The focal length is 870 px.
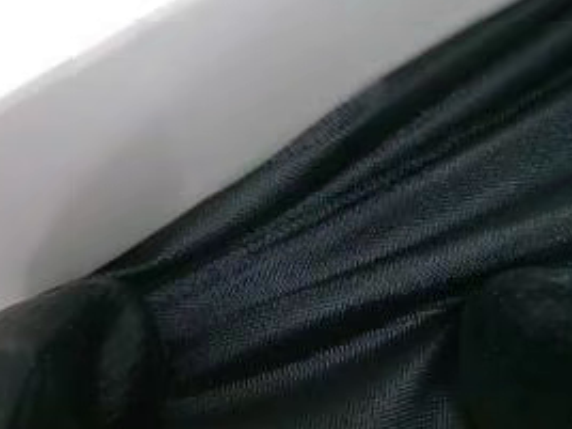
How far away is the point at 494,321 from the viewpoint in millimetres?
88

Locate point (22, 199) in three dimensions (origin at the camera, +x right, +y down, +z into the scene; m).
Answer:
(-0.023, -0.001, 0.075)

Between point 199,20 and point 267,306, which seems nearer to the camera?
point 199,20

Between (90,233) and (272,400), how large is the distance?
0.093ft

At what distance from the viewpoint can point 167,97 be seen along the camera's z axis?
7.7 cm

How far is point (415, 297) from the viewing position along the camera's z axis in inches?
3.96

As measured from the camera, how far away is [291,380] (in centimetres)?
9.9

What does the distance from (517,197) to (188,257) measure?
3.8cm

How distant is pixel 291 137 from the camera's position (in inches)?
3.85

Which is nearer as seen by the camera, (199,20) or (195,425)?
(199,20)

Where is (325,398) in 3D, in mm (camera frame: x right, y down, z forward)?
(4, 21, 98)

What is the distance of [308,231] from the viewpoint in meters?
0.099

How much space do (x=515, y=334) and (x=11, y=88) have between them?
5.1 cm

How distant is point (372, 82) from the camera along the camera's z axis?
10.0cm

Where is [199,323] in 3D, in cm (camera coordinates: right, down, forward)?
(-1.0, 1.2, 9.7)

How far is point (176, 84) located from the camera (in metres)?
0.076

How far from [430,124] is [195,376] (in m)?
0.039

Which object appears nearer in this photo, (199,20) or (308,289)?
(199,20)

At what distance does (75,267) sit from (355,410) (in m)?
0.035

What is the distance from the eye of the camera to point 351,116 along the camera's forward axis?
0.099 metres
